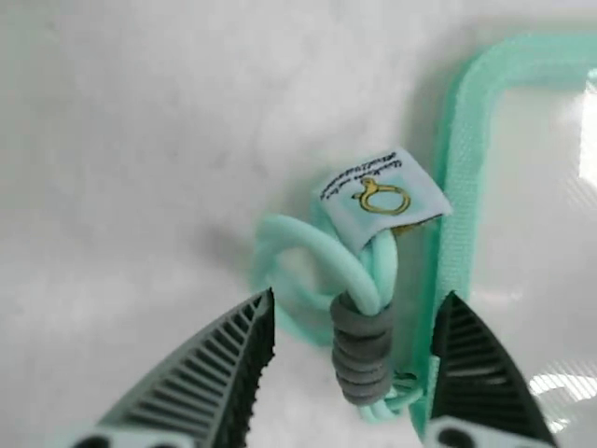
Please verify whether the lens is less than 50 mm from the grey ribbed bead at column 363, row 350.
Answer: No
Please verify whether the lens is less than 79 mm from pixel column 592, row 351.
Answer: No
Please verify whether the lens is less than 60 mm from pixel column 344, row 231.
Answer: No
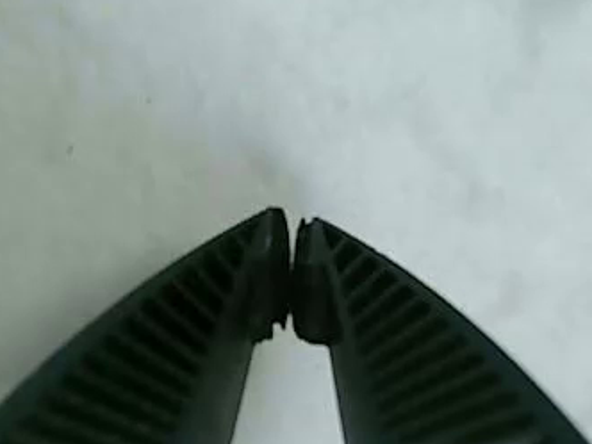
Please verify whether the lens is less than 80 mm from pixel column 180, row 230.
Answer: No
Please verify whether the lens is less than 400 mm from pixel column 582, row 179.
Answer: Yes
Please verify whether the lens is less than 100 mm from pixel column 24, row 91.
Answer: No
